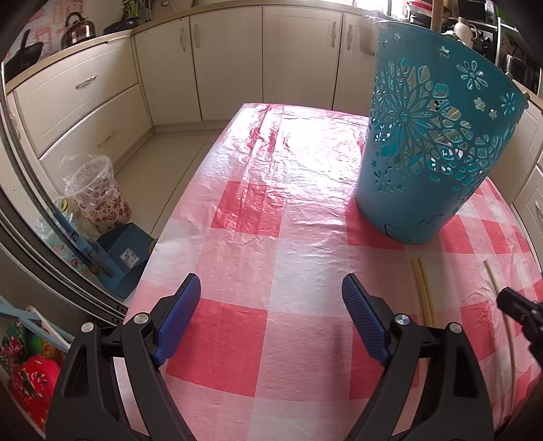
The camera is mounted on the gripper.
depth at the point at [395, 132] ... 10.9 cm
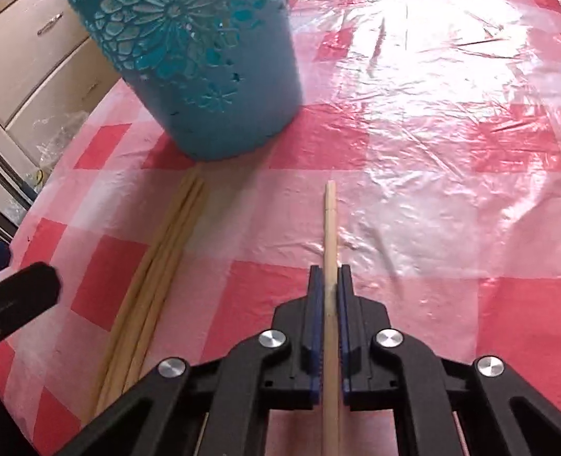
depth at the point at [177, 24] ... 11.9 cm
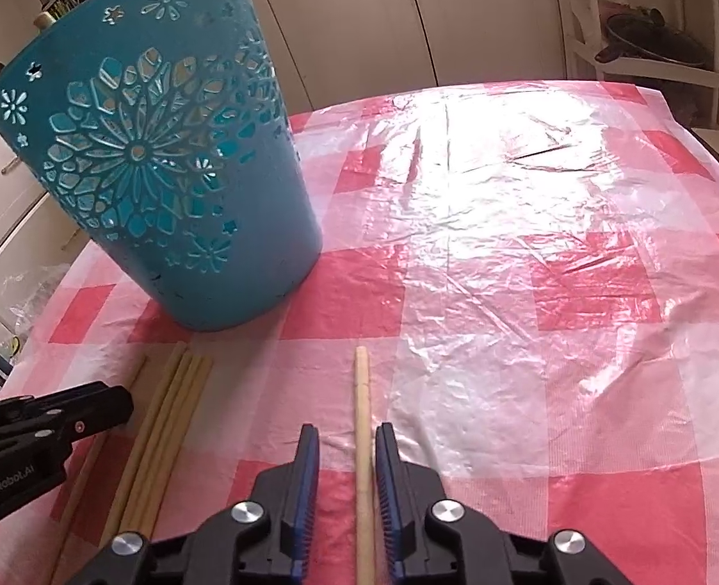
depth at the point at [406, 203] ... 21.9 cm
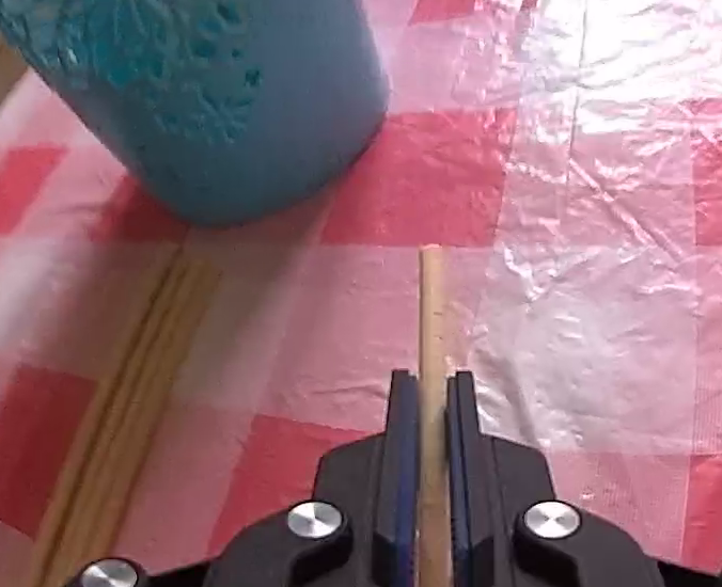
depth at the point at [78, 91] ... 17.4 cm
